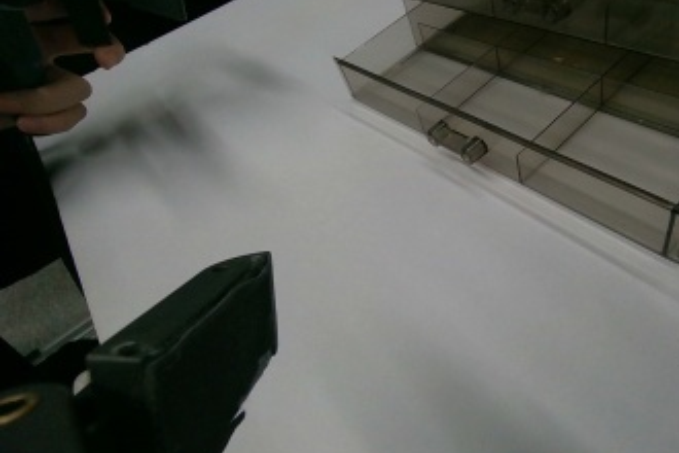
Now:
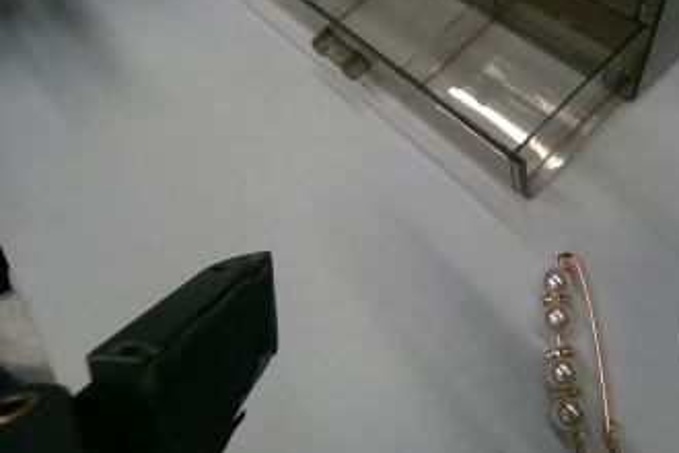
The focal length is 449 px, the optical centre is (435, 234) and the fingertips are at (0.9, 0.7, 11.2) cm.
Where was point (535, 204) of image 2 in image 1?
out of view
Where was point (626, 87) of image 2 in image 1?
out of view
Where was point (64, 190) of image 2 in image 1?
[167, 280]
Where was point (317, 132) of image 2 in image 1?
[433, 216]
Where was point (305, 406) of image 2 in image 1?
out of view
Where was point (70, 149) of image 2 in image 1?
[177, 242]
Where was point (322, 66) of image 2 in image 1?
[431, 159]
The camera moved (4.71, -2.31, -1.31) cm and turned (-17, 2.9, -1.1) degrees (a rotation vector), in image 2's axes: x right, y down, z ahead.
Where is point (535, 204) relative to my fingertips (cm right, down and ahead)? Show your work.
In image 1: out of view, so can't triangulate
Depth by eye ~ 18.2 cm
Right of the camera = (x - centre x) * depth / focal length = (535 - 435) * 18.2 / 449 = 4.1 cm
Down from the camera = (y - centre y) * depth / focal length = (204 - 234) * 18.2 / 449 = -1.2 cm
Offset = (right, down, depth) - fingertips = (4.1, -1.2, 18.2) - (0.9, 0.7, 11.2) = (3.2, -1.9, 7.0) cm
Would closing now pinch that exact spot? no
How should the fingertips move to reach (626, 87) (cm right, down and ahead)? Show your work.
In image 1: out of view, so can't triangulate
Depth by eye ~ 18.6 cm
Right of the camera = (x - centre x) * depth / focal length = (626 - 435) * 18.6 / 449 = 7.9 cm
Down from the camera = (y - centre y) * depth / focal length = (87 - 234) * 18.6 / 449 = -6.1 cm
Offset = (right, down, depth) - fingertips = (7.9, -6.1, 18.6) - (0.9, 0.7, 11.2) = (7.0, -6.8, 7.4) cm
Would closing now pinch that exact spot? no
